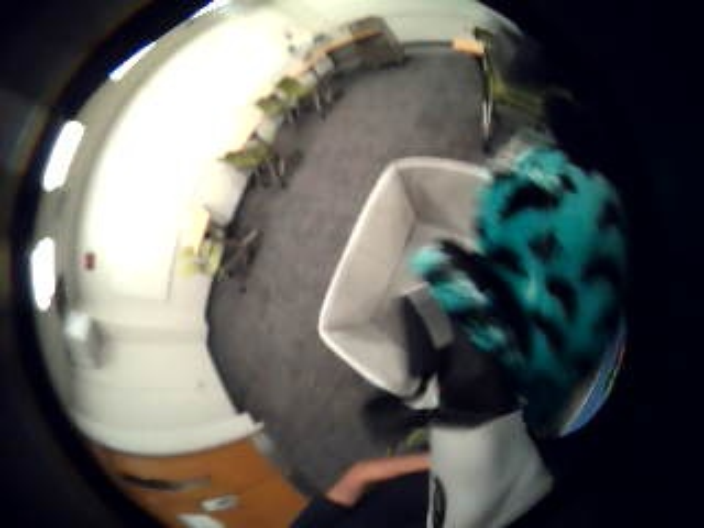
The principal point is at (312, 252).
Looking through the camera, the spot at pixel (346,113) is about 1.55 m away.
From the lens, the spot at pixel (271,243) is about 1.78 m away.
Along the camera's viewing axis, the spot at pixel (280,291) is 1.56 m out.
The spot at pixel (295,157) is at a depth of 1.89 m.
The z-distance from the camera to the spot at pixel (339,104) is 1.66 m.
